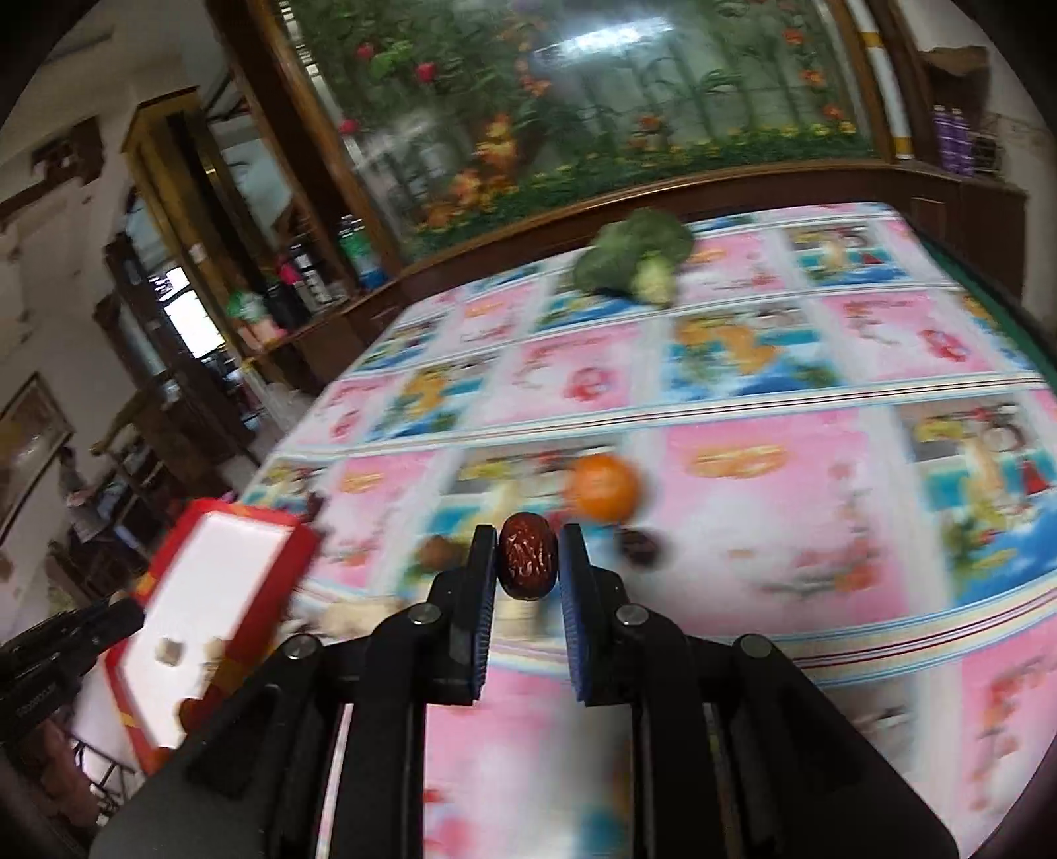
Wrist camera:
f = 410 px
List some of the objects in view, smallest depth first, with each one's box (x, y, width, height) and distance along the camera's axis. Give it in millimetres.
- dark brown dried fruit: [497, 512, 61, 88]; 113 mm
- dark brown dried fruit: [617, 529, 45, 40]; 165 mm
- orange fruit: [566, 453, 75, 71]; 185 mm
- dark brown dried fruit: [416, 535, 48, 37]; 205 mm
- beige ginger piece: [318, 597, 85, 43]; 210 mm
- black bottle: [262, 279, 50, 55]; 1502 mm
- black bottle: [289, 241, 47, 66]; 1574 mm

